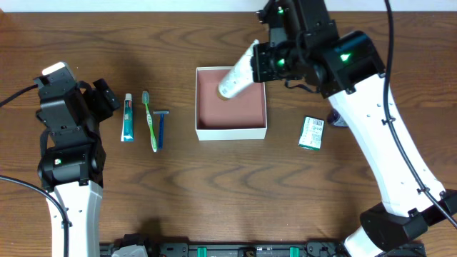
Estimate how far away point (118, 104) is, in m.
0.663
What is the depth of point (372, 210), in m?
0.482
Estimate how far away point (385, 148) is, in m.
0.407
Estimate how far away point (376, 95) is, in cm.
41.0
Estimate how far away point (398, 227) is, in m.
0.405
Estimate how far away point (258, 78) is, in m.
0.561
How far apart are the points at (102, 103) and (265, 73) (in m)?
0.316
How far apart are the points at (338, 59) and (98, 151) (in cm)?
37.6
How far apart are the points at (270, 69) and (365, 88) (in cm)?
19.5
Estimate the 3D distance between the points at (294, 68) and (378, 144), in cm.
17.6
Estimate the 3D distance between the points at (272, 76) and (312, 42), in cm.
12.9
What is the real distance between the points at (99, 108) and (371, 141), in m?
0.486
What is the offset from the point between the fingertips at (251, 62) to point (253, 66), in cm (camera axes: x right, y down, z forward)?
0.3, 1.2, -1.5
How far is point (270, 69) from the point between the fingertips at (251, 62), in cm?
10.3
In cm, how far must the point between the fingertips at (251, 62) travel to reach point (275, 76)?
10.3
